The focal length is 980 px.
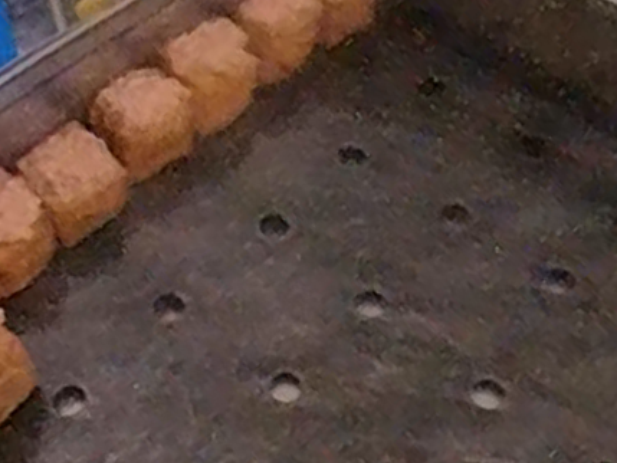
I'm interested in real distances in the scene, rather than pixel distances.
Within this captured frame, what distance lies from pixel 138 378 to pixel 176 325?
3.3 cm

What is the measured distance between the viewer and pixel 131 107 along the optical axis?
487 millimetres

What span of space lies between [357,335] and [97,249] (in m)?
0.141

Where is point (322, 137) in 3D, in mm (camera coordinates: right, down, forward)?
(8, -52, 542)

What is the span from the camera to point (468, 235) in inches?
19.85

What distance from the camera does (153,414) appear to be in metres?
0.442

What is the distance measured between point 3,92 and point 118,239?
9.8 cm

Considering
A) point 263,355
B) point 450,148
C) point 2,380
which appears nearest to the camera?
point 2,380

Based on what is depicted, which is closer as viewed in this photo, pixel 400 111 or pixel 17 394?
pixel 17 394

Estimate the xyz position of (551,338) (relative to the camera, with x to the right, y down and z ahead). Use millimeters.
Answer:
(113, 50, 466)

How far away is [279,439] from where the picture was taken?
1.429ft

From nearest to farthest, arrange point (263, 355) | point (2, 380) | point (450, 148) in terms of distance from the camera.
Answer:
1. point (2, 380)
2. point (263, 355)
3. point (450, 148)

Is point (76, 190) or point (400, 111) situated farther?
point (400, 111)

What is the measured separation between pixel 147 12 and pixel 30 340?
173 millimetres

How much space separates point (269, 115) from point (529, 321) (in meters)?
0.182

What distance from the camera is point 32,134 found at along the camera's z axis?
0.485m

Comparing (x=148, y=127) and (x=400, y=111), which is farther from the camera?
(x=400, y=111)

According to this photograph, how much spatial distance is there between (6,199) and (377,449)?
0.201 metres

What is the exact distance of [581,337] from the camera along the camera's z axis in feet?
1.532

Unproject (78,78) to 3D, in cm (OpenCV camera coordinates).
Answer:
(-11.5, -7.6, 48.5)

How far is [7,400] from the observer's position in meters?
0.427

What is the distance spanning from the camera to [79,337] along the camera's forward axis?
1.535ft

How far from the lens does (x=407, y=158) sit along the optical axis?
1.749 feet
